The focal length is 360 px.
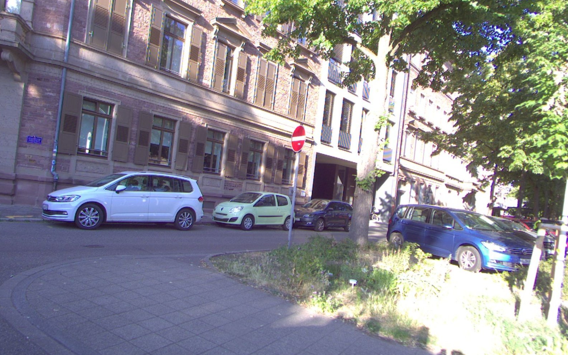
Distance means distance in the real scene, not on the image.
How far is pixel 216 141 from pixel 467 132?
13.4 metres

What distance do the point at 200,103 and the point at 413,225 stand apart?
1000 cm

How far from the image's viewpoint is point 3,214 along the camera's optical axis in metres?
9.54

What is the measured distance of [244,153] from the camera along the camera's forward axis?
17622mm

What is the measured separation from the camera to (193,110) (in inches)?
605

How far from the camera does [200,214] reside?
11275 millimetres

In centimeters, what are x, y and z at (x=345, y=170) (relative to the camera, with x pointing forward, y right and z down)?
(3002, 507, -52)

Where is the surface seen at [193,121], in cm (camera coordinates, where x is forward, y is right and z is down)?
(1551, -398, -239)

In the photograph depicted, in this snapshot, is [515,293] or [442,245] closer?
[515,293]

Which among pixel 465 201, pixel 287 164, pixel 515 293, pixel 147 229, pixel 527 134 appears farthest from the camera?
pixel 465 201

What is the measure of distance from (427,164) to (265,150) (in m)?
22.6

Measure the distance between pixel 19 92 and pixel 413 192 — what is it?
3088cm

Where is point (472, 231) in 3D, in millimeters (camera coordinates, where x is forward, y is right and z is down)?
(9552, 4933, 1373)

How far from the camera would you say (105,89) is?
12.6 meters

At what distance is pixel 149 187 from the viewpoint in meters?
10.2

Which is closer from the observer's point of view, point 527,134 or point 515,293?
point 515,293

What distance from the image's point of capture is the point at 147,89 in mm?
13656

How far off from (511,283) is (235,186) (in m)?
12.4

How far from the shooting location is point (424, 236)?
1082cm

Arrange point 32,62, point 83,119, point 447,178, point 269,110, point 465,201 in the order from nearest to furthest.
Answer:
point 32,62 → point 83,119 → point 269,110 → point 447,178 → point 465,201

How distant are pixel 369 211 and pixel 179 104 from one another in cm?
941

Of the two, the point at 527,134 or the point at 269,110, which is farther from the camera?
the point at 269,110

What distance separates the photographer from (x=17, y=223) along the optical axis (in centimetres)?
899
